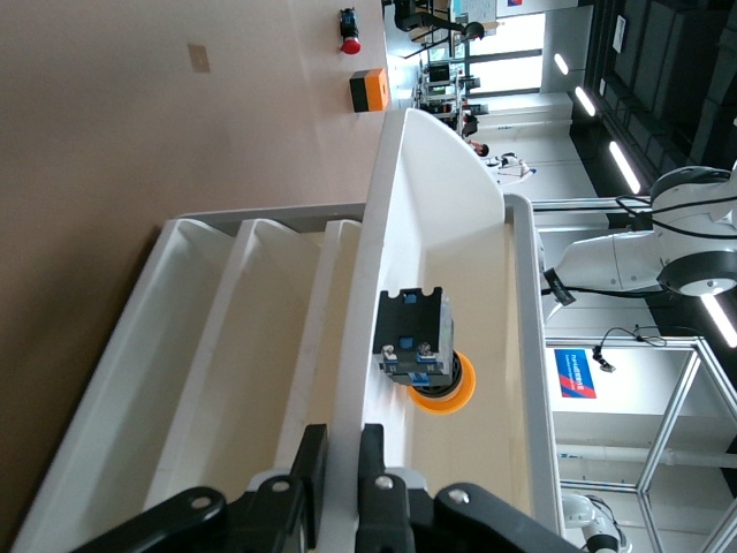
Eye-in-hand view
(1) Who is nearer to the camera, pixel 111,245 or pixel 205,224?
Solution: Pixel 111,245, by the look of it.
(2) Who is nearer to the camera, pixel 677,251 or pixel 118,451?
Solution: Pixel 118,451, by the look of it.
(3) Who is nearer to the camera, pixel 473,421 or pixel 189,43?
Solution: Pixel 473,421, by the look of it.
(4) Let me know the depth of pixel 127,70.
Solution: Its depth is about 32.8 cm.
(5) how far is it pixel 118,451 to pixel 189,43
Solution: I get 34.5 cm.
